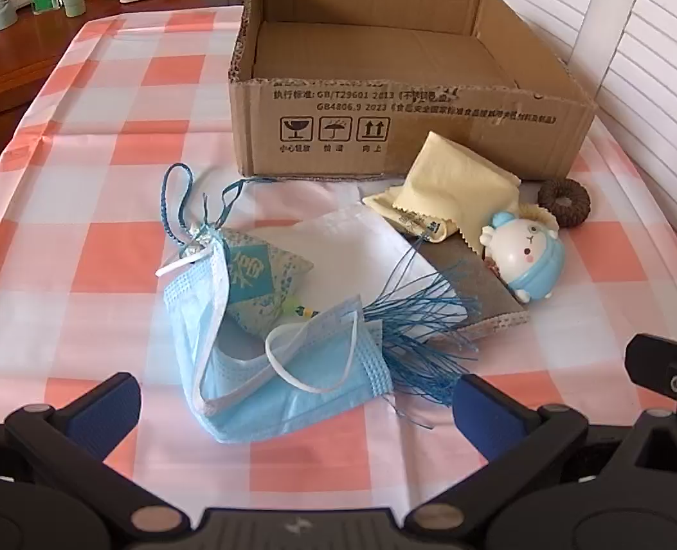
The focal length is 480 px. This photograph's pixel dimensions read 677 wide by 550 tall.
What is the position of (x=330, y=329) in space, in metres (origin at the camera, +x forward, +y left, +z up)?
(0.208, 0.004, -0.024)

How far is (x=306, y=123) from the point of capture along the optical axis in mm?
287

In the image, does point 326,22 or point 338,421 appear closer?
point 338,421

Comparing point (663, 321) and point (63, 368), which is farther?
point (663, 321)

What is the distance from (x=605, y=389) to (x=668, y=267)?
0.143 m

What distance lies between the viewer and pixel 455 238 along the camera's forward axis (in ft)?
0.916

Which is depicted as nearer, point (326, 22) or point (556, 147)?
point (556, 147)

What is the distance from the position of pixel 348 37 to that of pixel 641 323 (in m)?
0.375

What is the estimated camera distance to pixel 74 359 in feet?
0.749

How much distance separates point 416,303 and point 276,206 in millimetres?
122

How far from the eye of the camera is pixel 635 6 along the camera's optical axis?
0.379 metres

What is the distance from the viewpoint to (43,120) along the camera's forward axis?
13.40 inches

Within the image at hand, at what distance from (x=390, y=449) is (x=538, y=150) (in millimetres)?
233

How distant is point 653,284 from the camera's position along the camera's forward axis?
299mm

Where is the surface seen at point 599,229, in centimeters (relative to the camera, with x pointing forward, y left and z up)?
(32.8, -20.1, 3.4)

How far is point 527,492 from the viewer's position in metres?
0.070

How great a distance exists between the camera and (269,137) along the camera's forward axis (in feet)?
0.959
